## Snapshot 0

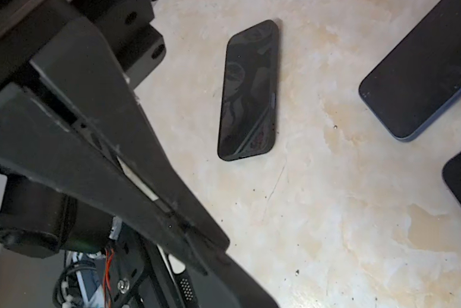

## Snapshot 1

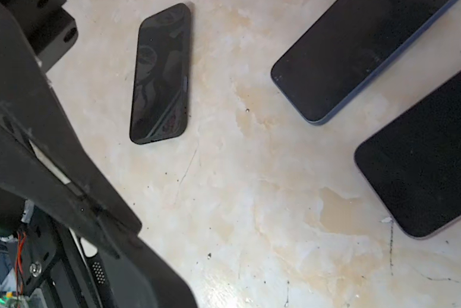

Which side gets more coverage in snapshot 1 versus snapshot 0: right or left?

Right

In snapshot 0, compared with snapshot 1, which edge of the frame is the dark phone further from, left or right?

Left

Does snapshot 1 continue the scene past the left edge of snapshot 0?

No

